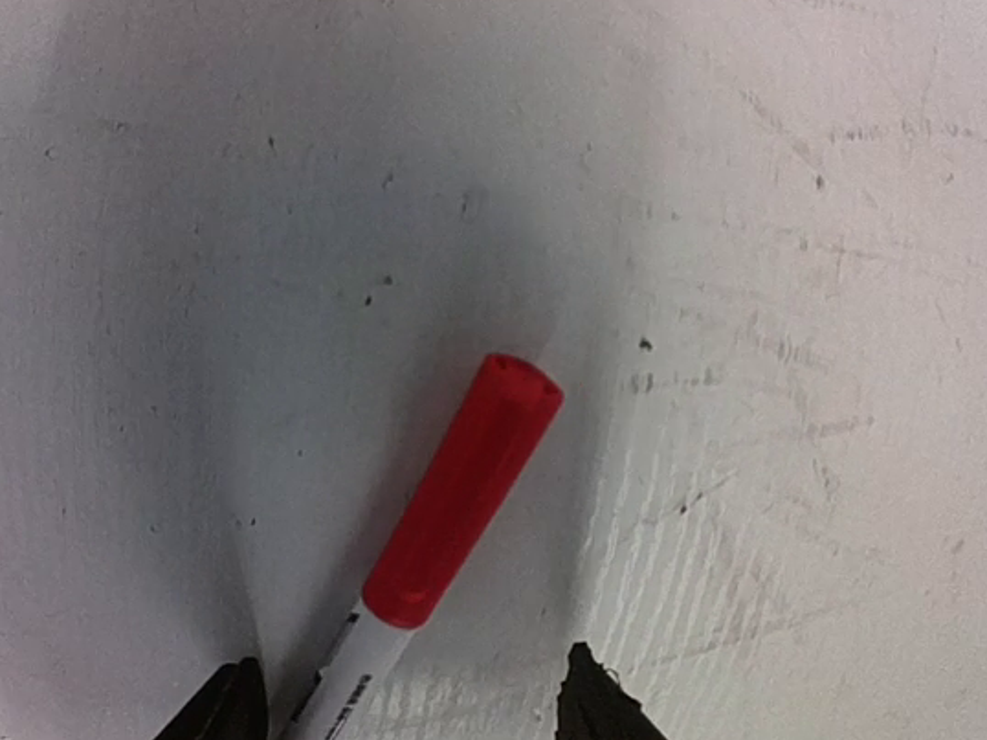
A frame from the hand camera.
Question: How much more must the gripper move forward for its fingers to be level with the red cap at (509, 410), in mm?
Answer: 15 mm

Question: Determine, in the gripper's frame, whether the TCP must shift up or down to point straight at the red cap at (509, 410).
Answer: Up

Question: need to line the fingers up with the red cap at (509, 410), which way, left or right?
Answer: Right

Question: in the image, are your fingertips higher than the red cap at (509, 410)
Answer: No

